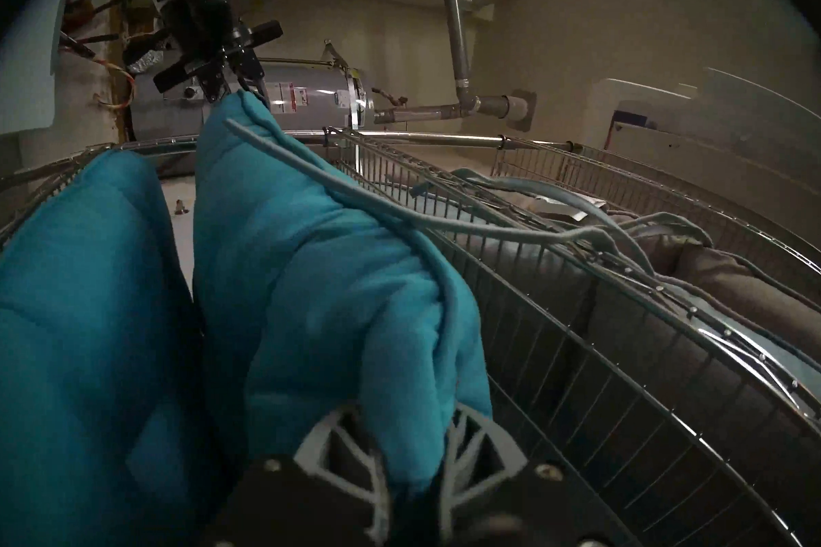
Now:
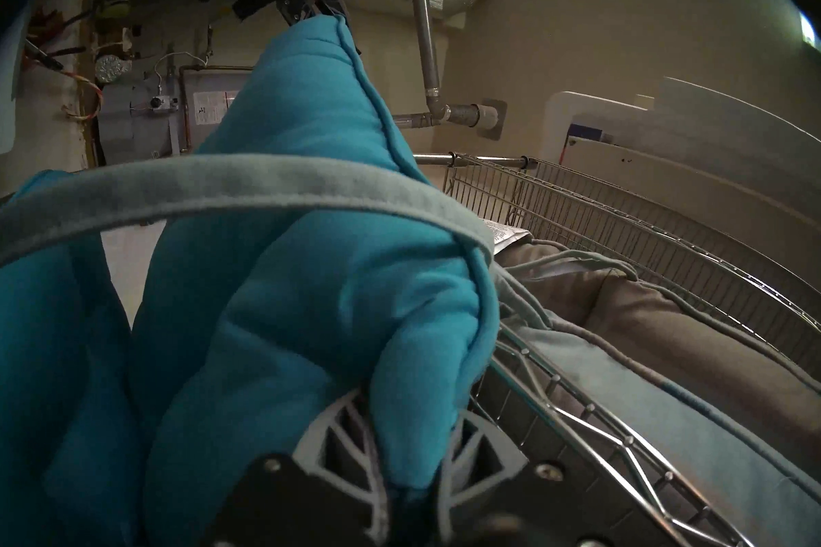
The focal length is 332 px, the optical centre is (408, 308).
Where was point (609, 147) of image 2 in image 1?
[656, 133]
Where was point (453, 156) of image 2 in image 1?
[503, 139]
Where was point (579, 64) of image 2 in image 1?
[611, 56]
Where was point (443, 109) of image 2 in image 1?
[472, 100]
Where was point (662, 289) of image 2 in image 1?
[736, 256]
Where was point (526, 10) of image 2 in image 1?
[556, 2]
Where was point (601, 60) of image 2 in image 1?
[633, 52]
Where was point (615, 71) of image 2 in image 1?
[647, 63]
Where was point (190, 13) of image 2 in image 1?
hidden
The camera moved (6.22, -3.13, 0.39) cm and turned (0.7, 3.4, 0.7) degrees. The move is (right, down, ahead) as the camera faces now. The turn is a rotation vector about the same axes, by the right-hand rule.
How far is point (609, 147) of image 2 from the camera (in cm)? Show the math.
Match in image 1: (656, 133)
Lens distortion: too large to triangulate
Depth ≈ 65.0 cm
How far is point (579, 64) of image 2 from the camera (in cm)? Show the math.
Match in image 1: (611, 56)
Lens distortion: too large to triangulate
Depth ≈ 174.5 cm
